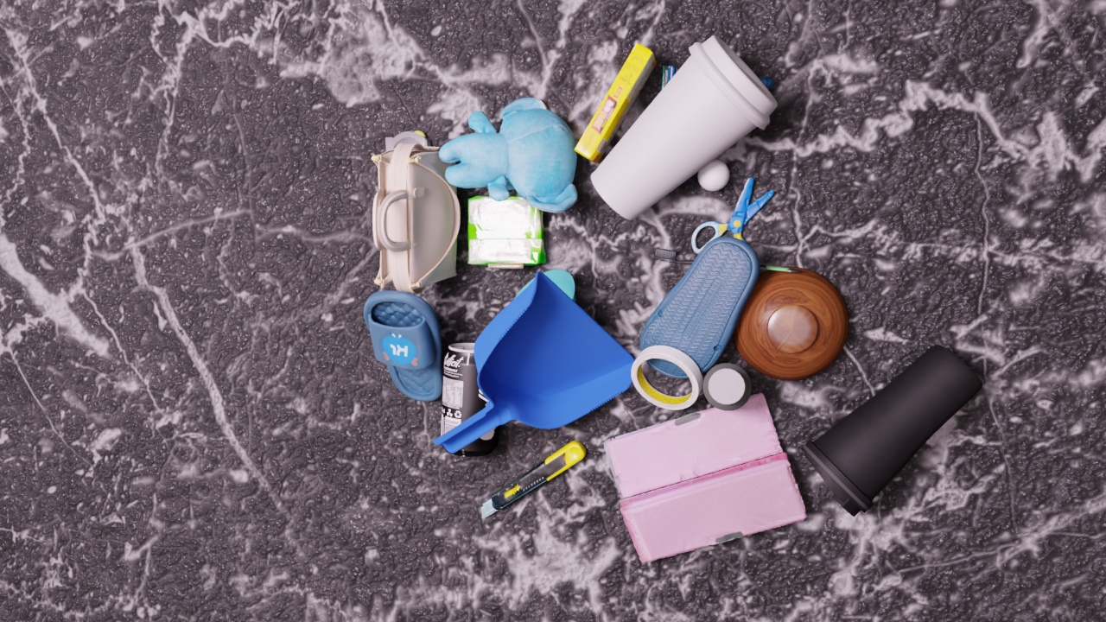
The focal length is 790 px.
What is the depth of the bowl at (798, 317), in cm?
99.7
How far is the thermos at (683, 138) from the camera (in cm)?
97.8
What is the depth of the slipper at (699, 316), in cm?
102.1
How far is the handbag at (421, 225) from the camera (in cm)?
101.9
